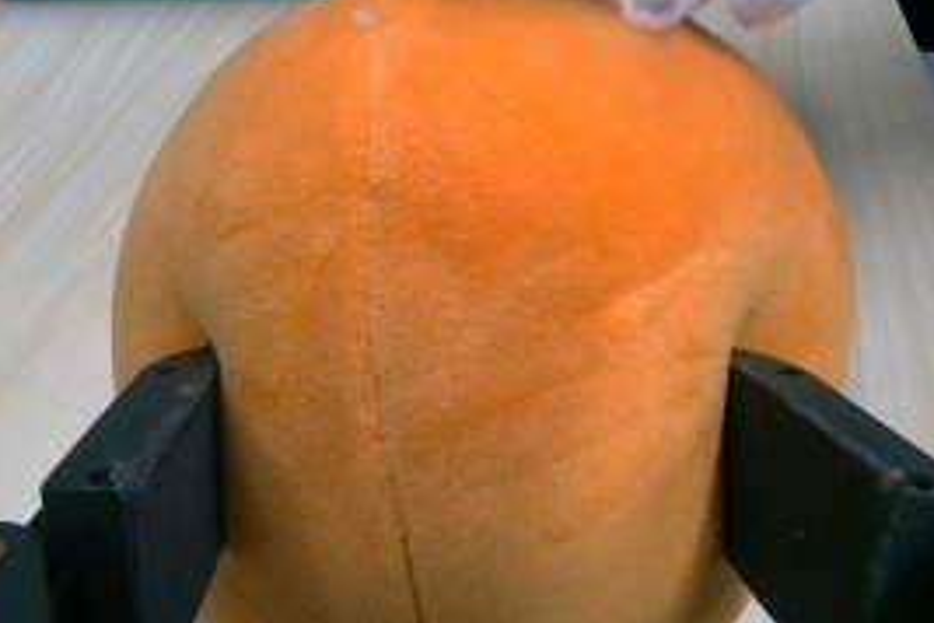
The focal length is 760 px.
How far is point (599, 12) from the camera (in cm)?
9.1
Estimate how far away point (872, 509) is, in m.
0.07
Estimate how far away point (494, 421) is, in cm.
7.5
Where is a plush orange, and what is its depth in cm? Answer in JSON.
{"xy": [480, 327], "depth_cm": 7.5}
